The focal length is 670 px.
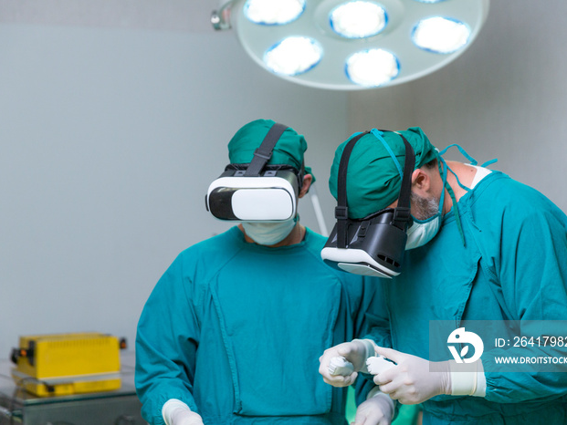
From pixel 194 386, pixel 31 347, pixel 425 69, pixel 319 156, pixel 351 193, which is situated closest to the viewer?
pixel 351 193

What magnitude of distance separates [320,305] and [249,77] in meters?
2.25

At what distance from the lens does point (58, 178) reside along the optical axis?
325 centimetres

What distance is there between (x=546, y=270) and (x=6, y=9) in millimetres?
2897

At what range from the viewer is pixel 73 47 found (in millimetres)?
3297

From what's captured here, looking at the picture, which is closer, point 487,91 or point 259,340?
point 259,340

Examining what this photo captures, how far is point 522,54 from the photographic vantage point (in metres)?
2.74

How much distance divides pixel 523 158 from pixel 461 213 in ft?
4.87

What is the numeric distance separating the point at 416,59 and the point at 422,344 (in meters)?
0.88

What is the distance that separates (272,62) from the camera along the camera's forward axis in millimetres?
1896

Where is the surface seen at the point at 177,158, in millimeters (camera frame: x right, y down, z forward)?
(-543, -279, 3458)

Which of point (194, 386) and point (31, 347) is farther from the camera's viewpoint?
point (31, 347)

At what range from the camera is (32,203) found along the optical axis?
3202 mm

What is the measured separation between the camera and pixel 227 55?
358 centimetres

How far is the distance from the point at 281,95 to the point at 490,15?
117 cm

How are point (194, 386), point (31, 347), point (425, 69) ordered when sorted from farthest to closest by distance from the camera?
1. point (31, 347)
2. point (425, 69)
3. point (194, 386)

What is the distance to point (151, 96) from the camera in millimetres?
3425

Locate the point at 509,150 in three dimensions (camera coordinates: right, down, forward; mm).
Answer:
(947, -258, 2816)

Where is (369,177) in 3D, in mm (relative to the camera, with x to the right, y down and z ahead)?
(167, -68, 1313)

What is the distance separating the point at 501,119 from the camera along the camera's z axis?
287cm

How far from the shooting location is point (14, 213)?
3.17 m

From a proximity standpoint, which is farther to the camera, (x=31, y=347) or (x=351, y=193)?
(x=31, y=347)

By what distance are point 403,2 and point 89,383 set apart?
1.81 meters
